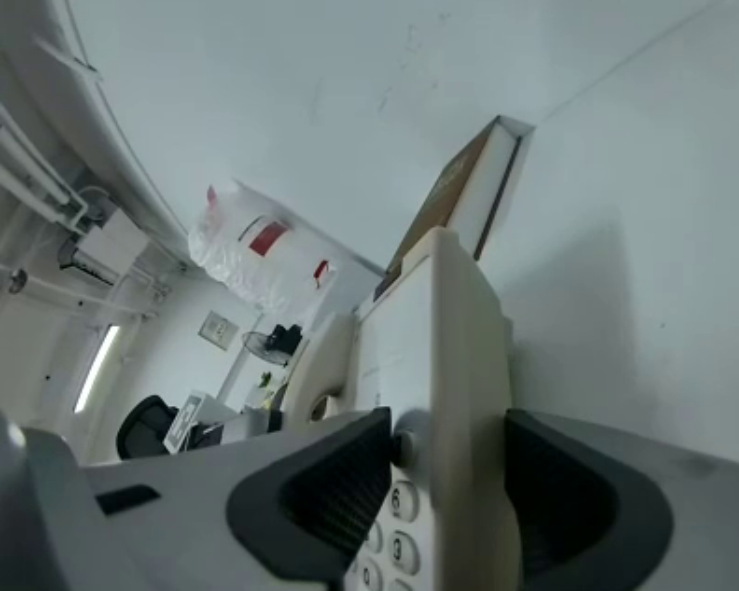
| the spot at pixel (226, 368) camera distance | 479 cm |
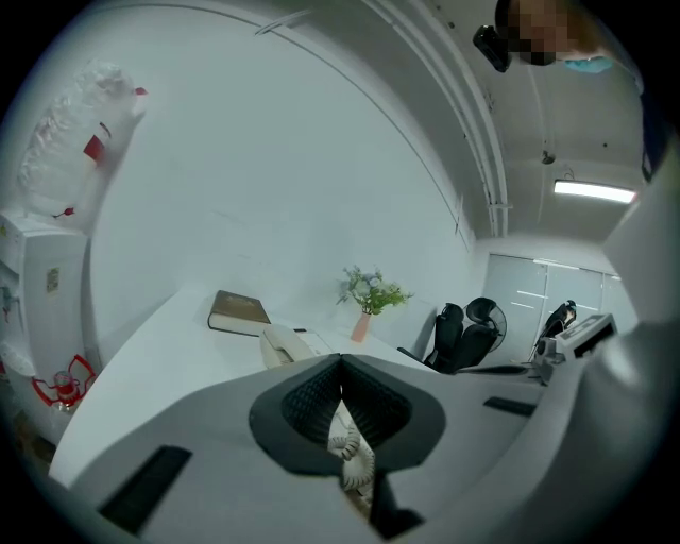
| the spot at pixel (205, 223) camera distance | 44 cm |
